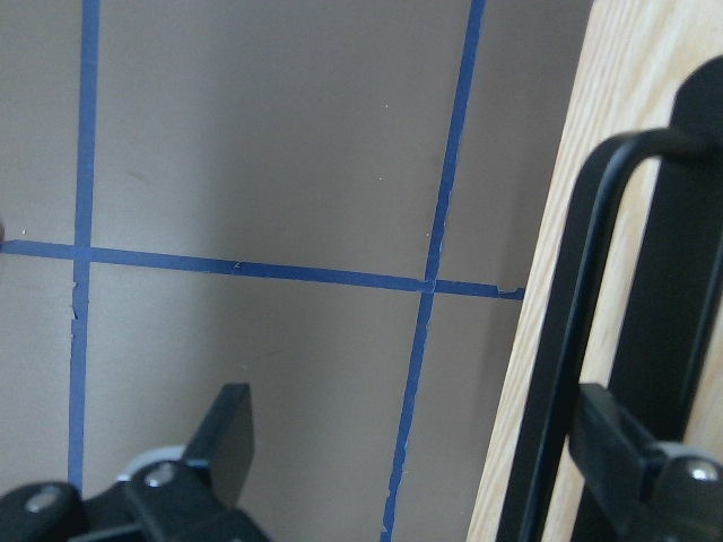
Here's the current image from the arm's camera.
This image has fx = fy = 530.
Q: Is there a long black metal bar handle in this image?
A: Yep
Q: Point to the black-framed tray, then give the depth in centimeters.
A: Not in the image
